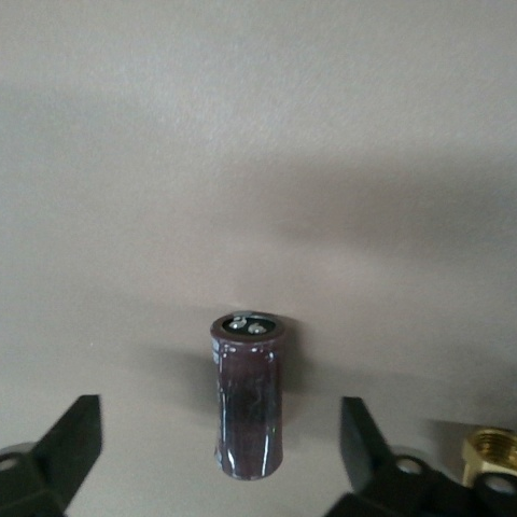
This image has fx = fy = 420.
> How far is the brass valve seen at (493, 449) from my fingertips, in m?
0.104 m
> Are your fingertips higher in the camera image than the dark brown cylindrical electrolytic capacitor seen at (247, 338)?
no
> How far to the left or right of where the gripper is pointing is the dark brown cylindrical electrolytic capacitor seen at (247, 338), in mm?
10 mm right
